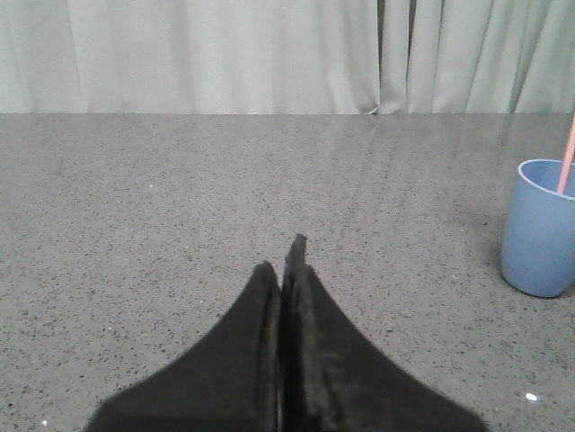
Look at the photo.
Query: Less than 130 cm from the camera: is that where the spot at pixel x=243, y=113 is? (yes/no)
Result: Yes
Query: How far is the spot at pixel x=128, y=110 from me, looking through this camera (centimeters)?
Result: Somewhere near 77.6 cm.
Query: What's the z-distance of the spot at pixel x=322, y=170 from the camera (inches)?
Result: The spot at pixel x=322, y=170 sits about 24.0 in away.
